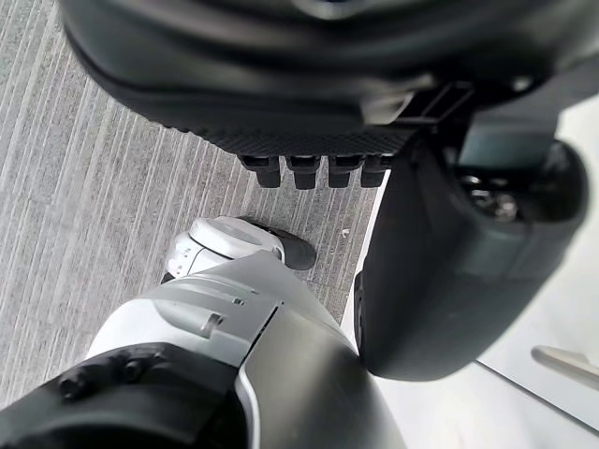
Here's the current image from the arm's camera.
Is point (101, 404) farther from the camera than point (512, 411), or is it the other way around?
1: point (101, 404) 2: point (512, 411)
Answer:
2
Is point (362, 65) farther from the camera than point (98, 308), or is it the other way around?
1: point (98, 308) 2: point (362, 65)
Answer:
1
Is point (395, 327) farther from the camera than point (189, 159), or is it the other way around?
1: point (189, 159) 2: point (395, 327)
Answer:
1
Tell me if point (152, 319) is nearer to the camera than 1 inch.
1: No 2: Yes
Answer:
1
